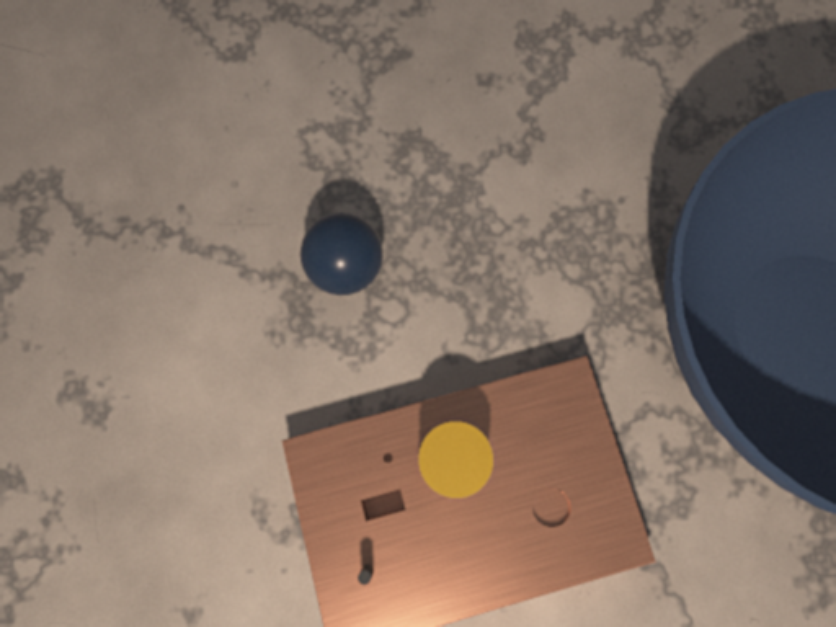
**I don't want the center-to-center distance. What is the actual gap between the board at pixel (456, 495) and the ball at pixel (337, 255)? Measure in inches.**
2

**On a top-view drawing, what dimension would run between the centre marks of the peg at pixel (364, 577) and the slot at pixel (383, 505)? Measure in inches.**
1

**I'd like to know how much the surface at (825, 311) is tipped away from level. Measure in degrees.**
0

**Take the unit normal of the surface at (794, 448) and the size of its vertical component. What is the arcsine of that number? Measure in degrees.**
49

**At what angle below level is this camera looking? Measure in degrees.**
78

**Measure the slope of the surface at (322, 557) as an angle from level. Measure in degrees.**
0

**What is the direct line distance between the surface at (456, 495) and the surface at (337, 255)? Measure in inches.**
5

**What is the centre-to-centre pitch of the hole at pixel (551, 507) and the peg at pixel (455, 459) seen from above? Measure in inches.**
2

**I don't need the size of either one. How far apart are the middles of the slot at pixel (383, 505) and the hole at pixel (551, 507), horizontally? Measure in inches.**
3

